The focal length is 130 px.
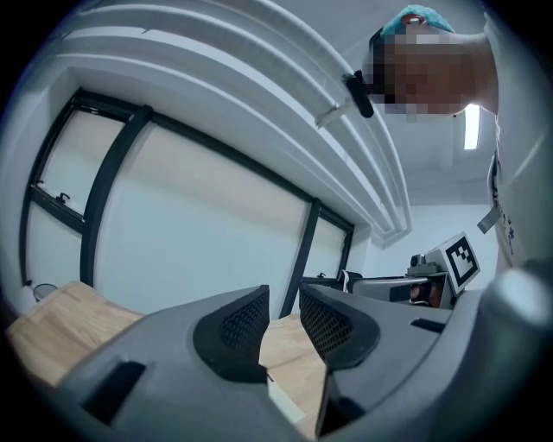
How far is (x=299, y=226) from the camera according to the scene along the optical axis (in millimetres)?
1300

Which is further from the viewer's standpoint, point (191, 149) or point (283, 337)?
point (191, 149)

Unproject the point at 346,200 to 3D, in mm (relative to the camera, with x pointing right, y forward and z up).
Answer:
(664, 1192, 201)

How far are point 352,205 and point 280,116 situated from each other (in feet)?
3.518

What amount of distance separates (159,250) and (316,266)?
1477 mm

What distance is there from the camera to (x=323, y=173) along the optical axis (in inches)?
39.45

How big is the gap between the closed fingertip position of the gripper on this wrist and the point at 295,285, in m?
1.212

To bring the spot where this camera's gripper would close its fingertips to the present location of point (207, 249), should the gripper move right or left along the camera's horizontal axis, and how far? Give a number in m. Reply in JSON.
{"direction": "left", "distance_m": 0.502}

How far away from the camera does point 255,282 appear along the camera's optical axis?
3.410 ft

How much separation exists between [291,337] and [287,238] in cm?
80.9

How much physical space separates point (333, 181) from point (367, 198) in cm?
64.7

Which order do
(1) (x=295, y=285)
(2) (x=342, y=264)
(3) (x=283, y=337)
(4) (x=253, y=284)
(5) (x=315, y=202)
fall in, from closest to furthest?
(3) (x=283, y=337), (4) (x=253, y=284), (1) (x=295, y=285), (5) (x=315, y=202), (2) (x=342, y=264)

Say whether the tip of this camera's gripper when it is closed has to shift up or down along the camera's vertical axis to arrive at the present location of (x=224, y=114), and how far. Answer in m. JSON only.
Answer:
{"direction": "up", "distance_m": 0.646}

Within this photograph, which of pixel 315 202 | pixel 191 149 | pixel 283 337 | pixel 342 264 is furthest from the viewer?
pixel 342 264

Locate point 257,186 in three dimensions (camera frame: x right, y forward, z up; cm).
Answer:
(-16.8, 104.3, 28.2)

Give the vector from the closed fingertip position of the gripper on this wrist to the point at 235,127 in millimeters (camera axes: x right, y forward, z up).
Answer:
(-265, 550, 615)

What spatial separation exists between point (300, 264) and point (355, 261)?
3.211 ft

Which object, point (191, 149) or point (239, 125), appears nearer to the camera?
point (239, 125)

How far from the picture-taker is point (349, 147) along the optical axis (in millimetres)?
778

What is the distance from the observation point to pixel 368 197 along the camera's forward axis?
1.342m

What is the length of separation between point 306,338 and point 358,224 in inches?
65.80

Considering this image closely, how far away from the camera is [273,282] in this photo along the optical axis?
1.140 m

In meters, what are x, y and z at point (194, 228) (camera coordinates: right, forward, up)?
(-0.562, 0.789, -0.049)

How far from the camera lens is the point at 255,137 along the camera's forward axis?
72.0 cm

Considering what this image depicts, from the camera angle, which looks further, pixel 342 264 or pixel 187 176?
pixel 342 264

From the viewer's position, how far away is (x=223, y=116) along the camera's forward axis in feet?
1.932

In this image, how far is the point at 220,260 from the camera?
0.887m
